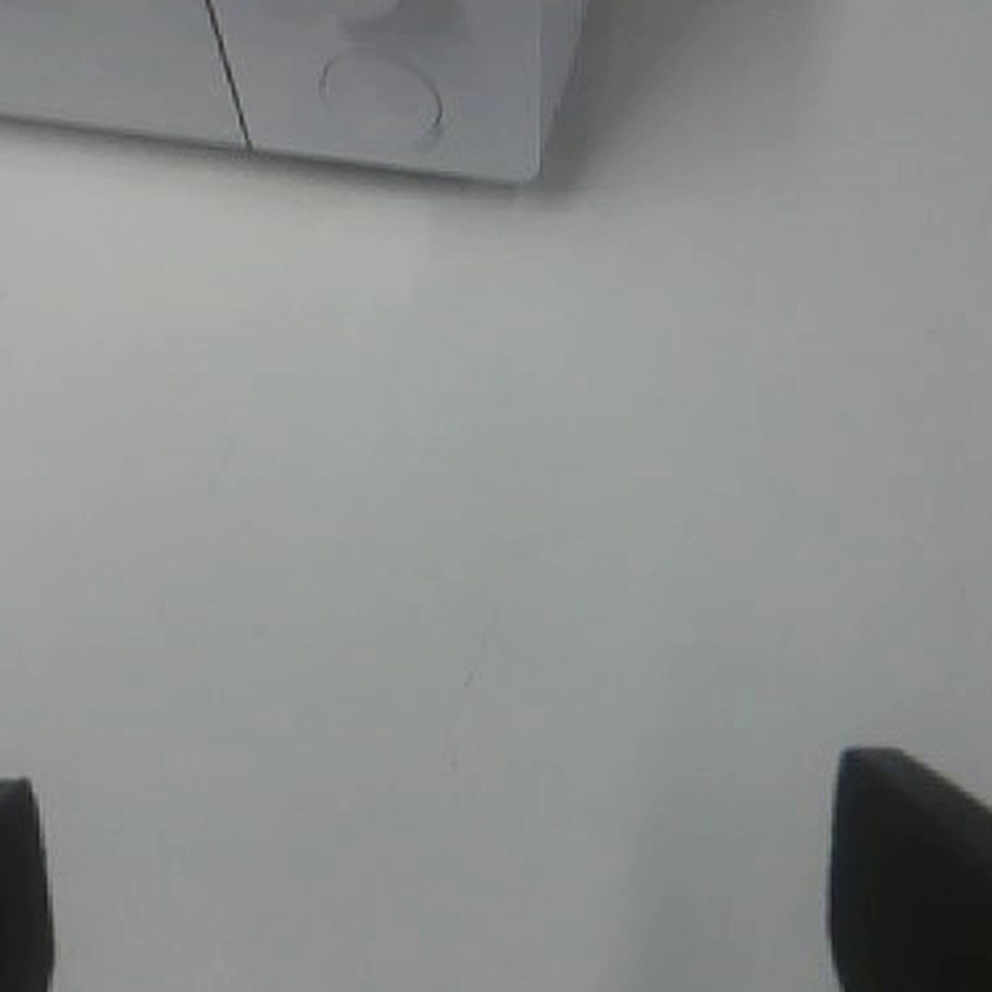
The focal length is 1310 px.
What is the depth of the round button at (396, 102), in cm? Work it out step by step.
Physical size ~ 3.5 cm
Opposite edges: (324, 102), (440, 102)
Size in the image = 440 - 324 = 116 px
Depth = focal length * physical size / size in the image = 1310 * 3.5 / 116 = 39.5 cm
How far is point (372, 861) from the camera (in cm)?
33.5
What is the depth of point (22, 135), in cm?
44.5
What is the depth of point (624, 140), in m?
0.43
